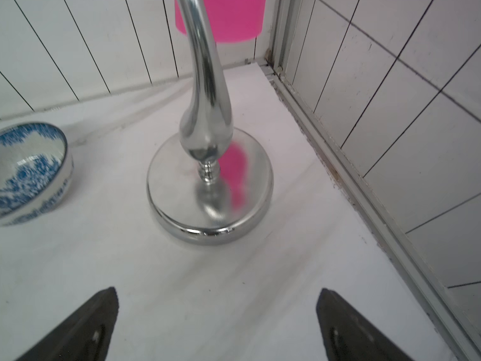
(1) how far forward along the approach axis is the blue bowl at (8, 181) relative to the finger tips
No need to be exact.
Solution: The blue bowl at (8, 181): 16 centimeters.
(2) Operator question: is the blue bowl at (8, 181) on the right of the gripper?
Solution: no
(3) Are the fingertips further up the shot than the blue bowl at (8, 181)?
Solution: No.
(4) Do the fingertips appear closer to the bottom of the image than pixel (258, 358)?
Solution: No.
